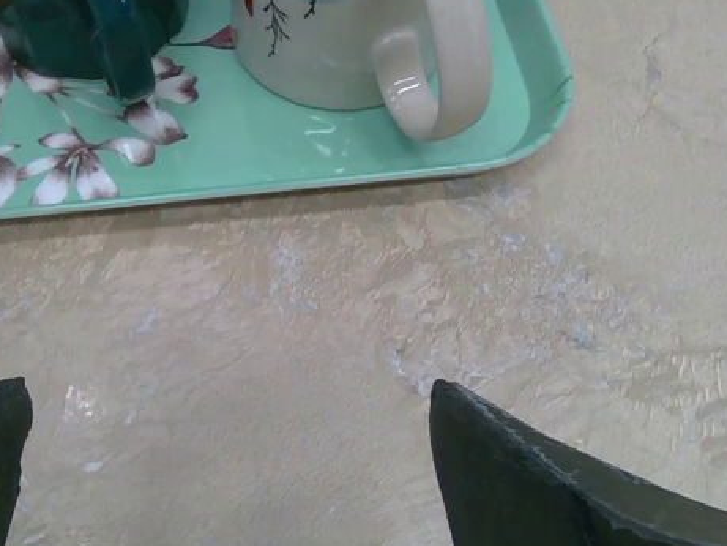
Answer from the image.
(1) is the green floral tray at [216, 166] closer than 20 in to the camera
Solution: yes
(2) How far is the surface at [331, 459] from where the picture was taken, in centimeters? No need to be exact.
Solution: Its depth is about 21 cm.
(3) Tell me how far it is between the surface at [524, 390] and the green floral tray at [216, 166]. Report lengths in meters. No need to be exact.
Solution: roughly 0.14 m
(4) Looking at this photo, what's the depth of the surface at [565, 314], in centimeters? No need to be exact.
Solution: Close to 25 cm.
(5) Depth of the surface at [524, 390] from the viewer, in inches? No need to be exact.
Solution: Roughly 9 in from the viewpoint.
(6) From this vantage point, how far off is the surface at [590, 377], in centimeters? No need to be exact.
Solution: About 24 cm.
